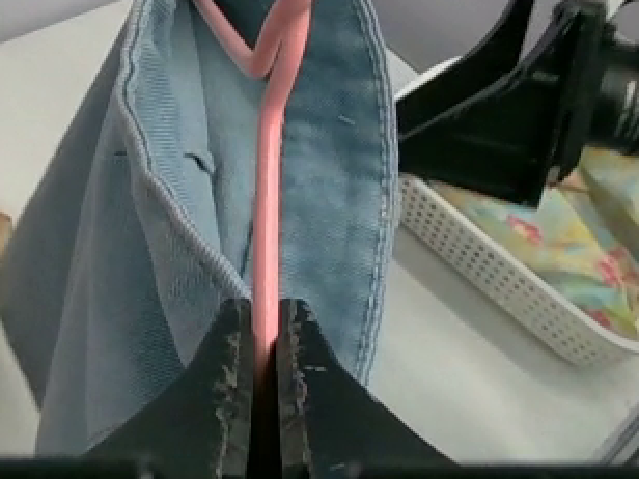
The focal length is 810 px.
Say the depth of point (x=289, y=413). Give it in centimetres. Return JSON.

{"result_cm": 9.0}

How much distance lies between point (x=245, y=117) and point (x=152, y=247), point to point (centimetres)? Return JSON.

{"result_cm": 5.8}

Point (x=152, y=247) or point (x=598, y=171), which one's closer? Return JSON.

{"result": "point (x=152, y=247)"}

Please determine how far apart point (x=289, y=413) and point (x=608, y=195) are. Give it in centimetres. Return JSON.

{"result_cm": 83.1}

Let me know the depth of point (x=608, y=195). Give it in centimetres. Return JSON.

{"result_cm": 86.1}

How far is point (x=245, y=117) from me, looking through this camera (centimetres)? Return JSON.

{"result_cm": 22.5}

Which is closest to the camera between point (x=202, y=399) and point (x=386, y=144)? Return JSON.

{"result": "point (x=202, y=399)"}

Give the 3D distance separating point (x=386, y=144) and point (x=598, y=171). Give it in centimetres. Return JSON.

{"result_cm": 67.5}

